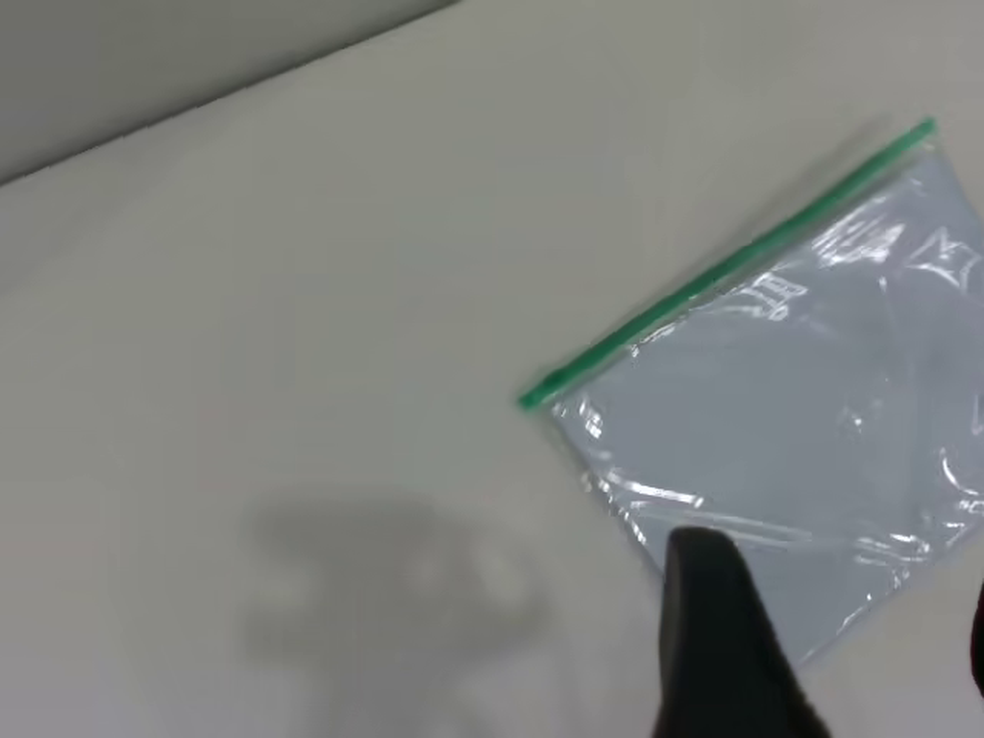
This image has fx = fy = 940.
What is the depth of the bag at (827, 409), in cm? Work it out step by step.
Actual size ~ 23.0 cm
Endpoints: (724, 259), (930, 560)
Size in the image = sqrt((930 - 724)**2 + (560 - 259)**2) = 365 px
Depth = focal length * actual size / size in the image = 940 * 23.0 / 365 = 59.2 cm
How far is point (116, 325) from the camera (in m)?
0.586
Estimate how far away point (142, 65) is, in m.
0.560
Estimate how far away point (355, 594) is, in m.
0.568
